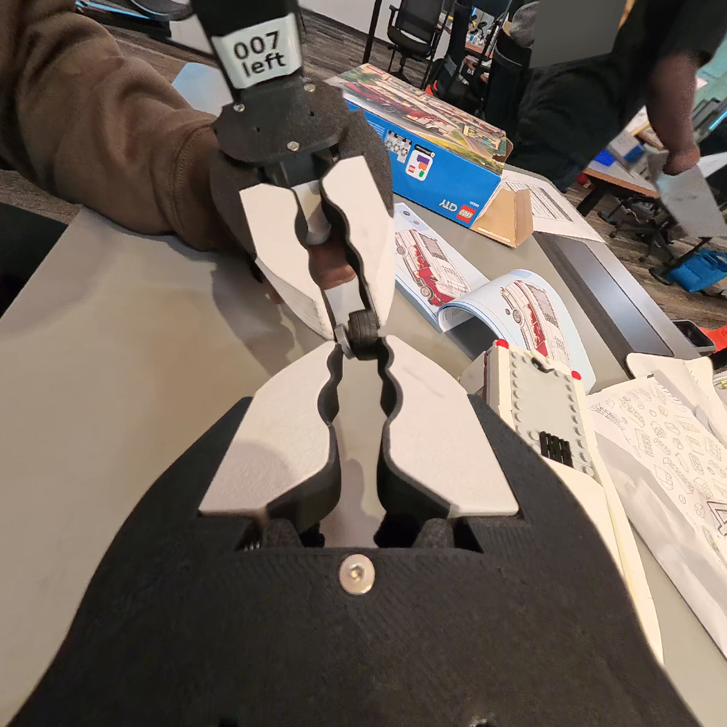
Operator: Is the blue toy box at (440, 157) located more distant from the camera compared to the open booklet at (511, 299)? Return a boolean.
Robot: true
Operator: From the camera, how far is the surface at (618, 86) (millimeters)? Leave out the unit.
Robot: 900
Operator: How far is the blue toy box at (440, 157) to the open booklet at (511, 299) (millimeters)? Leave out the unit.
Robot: 231
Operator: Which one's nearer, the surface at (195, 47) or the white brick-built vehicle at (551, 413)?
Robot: white brick-built vehicle at (551, 413)
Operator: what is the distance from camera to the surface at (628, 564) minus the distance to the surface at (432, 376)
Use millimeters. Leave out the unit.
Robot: 30
